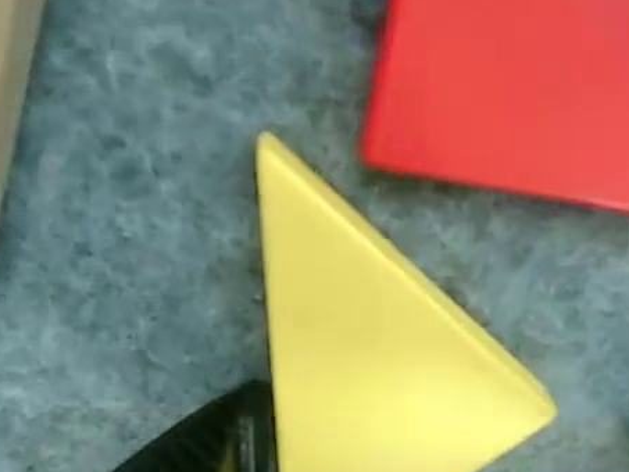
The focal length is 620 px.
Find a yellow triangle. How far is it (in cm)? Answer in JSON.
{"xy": [376, 367], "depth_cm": 10.1}
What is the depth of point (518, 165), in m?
0.085
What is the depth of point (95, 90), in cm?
9.2
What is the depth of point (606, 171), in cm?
8.5
